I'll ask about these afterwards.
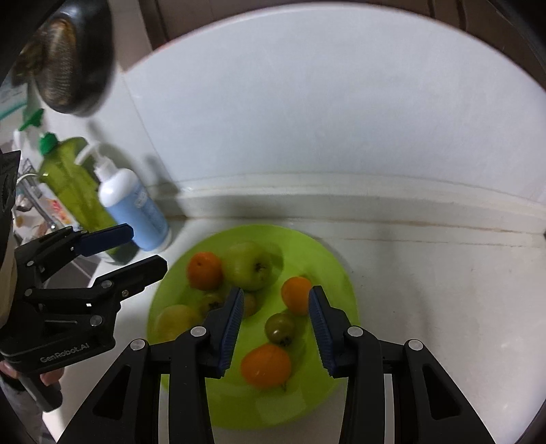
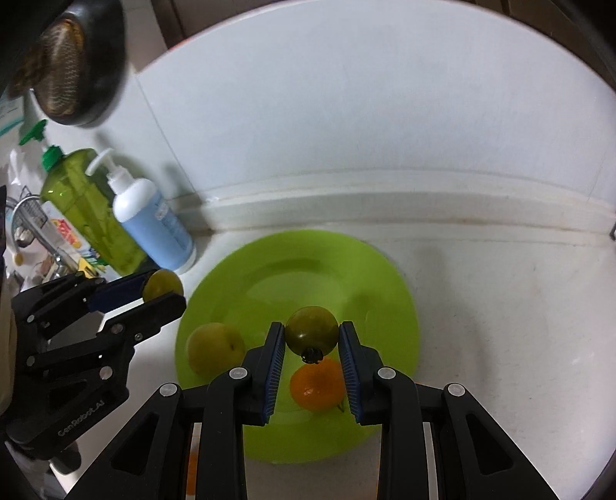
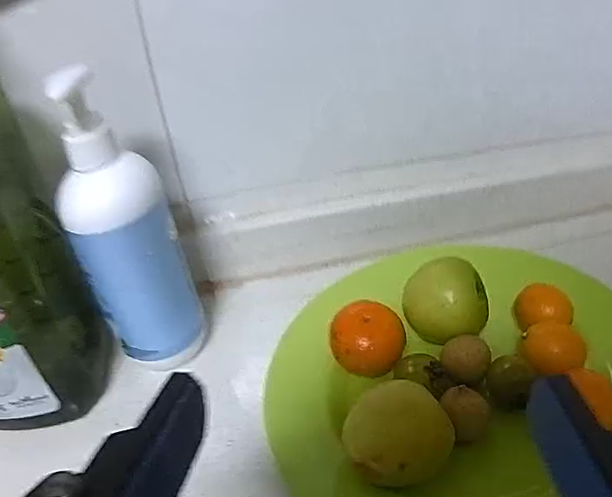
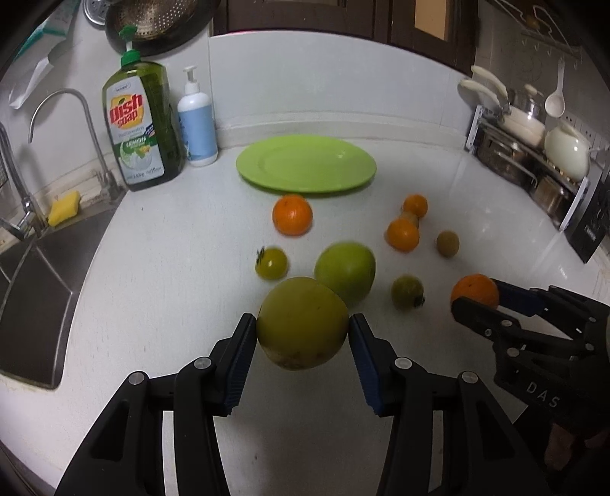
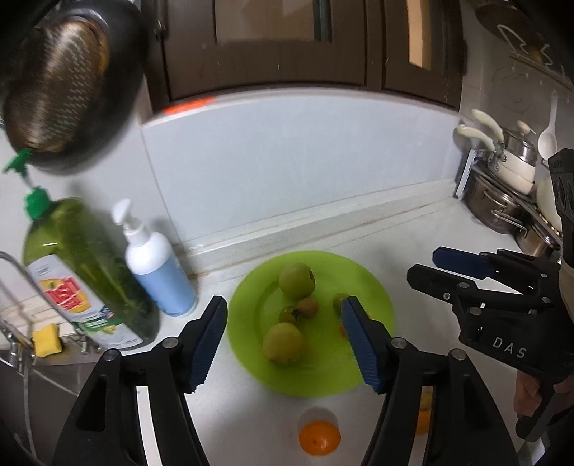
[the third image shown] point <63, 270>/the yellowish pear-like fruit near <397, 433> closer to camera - The yellowish pear-like fruit near <397, 433>.
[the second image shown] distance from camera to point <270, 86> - 16.9 centimetres.
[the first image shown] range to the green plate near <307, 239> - 22.6 centimetres.
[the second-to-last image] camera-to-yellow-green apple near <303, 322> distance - 10.2 centimetres.
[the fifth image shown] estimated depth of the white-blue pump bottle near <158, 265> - 21.4 centimetres.
